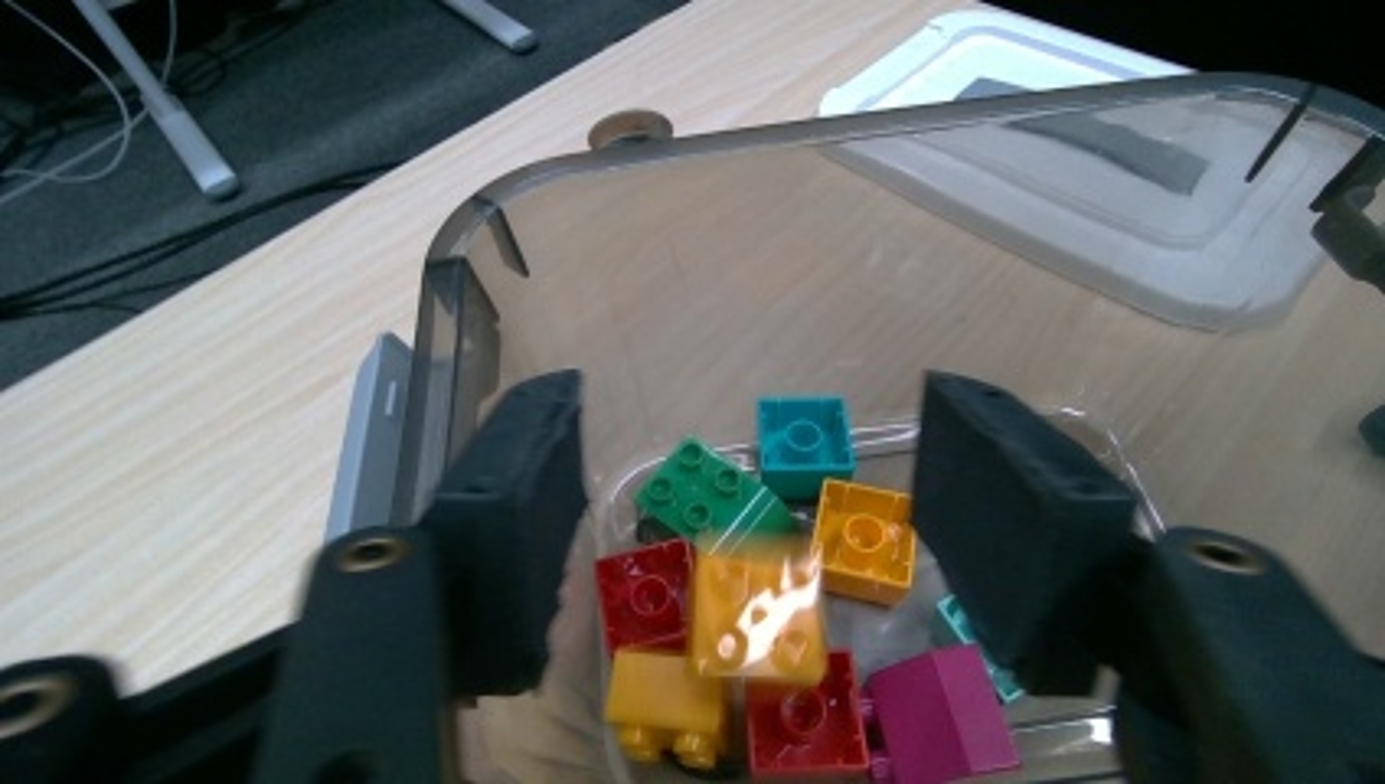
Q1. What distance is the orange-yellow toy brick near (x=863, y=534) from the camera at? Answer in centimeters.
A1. 23.1 cm

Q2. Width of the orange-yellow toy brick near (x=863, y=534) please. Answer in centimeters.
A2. 3.2 cm

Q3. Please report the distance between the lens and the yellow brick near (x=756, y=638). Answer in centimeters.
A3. 18.5 cm

